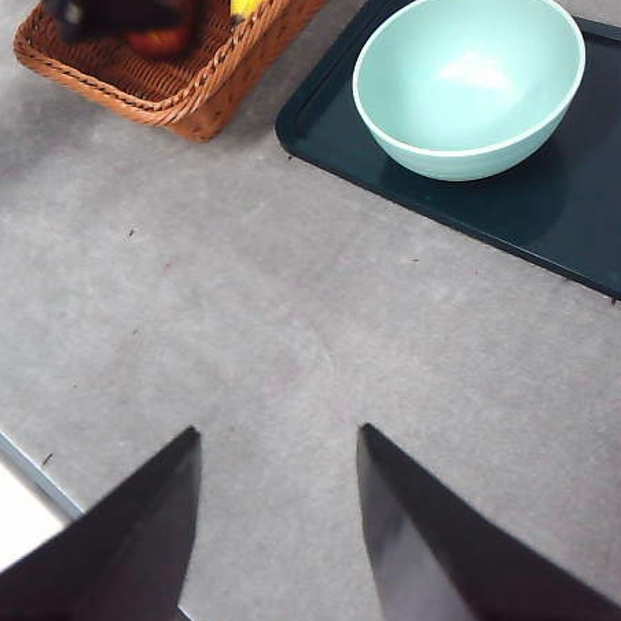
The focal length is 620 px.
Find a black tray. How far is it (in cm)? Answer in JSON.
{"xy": [602, 209], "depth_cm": 33.6}
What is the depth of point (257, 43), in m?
0.421
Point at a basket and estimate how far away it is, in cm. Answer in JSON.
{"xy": [190, 96], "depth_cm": 38.4}
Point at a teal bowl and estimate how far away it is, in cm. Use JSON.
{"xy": [467, 78], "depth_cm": 39.0}
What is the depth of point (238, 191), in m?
0.422
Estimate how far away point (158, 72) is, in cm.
48.9
